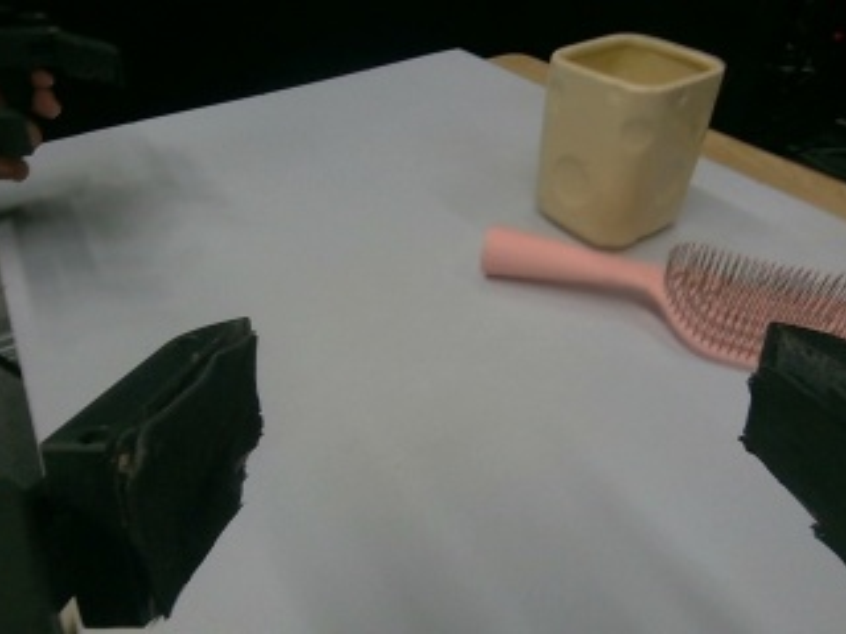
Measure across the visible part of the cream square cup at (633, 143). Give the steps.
Actual size ~ 9.9 cm
Endpoints: (544, 118), (697, 162)
Apparent size = sqrt((697 - 544)**2 + (162 - 118)**2) = 159 px
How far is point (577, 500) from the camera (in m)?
0.245
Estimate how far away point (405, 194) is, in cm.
43.3
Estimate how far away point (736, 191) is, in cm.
43.7
